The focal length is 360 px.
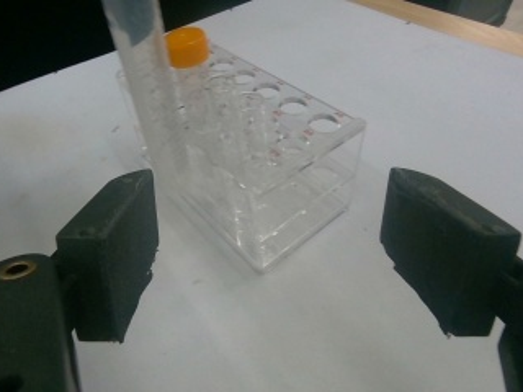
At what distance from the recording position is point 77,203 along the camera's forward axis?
260 millimetres

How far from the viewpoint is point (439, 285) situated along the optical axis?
0.081 meters

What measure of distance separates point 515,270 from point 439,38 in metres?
0.412

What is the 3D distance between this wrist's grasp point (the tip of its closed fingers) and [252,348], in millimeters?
105

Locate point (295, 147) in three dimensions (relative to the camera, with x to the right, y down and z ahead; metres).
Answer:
(0.017, -0.025, 0.186)

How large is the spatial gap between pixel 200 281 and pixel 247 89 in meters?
0.125

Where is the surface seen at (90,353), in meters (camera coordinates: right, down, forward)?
(-0.092, 0.085, 0.187)

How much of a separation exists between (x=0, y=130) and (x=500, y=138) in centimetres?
44.3

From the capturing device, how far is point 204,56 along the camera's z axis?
0.546 ft

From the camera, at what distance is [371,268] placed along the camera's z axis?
21.6 centimetres

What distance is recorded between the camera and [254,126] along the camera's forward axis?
0.659 feet

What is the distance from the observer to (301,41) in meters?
0.418

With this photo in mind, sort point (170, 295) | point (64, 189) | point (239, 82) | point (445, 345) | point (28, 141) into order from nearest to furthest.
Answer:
point (445, 345), point (170, 295), point (239, 82), point (64, 189), point (28, 141)

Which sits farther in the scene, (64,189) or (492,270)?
(64,189)

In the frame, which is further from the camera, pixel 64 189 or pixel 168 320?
pixel 64 189

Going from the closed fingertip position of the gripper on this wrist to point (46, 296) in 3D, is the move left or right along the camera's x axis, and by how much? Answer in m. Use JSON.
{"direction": "left", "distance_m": 0.040}

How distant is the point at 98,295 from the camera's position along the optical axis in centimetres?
6.9

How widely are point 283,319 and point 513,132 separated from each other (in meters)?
0.243

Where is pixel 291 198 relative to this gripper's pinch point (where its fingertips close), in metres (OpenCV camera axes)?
(0.014, -0.005, 0.101)

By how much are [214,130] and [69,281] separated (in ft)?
0.465

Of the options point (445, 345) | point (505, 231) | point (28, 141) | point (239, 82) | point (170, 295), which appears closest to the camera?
point (505, 231)

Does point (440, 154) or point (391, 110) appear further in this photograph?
point (391, 110)

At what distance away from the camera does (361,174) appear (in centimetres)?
27.0

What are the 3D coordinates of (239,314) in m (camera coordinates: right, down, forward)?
(-0.013, 0.067, 0.199)

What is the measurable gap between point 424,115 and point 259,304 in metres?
0.224

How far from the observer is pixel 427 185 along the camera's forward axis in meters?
0.089

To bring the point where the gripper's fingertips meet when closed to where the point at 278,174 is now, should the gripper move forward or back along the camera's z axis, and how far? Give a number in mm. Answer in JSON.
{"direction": "forward", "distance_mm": 60}
